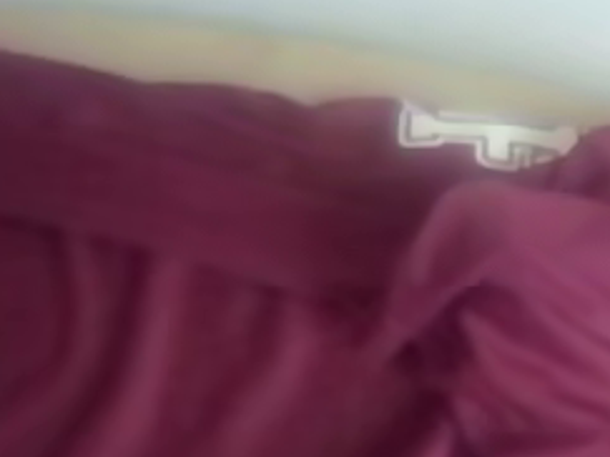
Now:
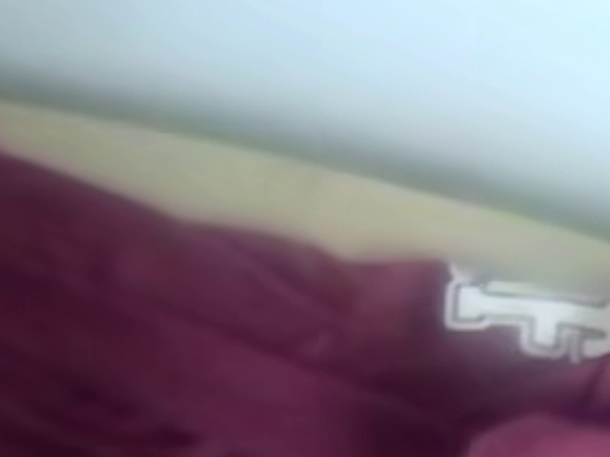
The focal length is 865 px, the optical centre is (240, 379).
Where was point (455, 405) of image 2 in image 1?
[416, 204]
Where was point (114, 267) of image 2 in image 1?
[67, 119]
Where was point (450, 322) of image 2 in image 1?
[404, 142]
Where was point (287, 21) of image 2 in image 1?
out of view
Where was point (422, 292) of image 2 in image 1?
[375, 121]
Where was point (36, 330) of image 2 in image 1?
out of view
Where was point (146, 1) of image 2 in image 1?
out of view
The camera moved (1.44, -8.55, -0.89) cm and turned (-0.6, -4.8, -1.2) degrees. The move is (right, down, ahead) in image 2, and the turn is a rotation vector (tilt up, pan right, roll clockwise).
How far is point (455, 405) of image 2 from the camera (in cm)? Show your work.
Same point in image 1: (416, 204)
Lens distortion: small
Without the rotation = (416, 204) rotated by (0.6, 4.8, 1.2) degrees = (497, 195)
Parallax in y = 195 - 405 = -210 px
Pixels from centre = 195 - 379 = -184 px
Depth = (focal length · move down - pixels from centre · move ahead) / parallax = (865 · (-8.55) - (-184) · (-0.89)) / (-210) = (-7395.75 - 163.76) / (-210) = -7559.51 / (-210) = 36.0 cm
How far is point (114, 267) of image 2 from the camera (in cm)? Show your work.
Same point in image 1: (67, 119)
Lens distortion: too large to triangulate
Depth by eye ≈ 45.8 cm
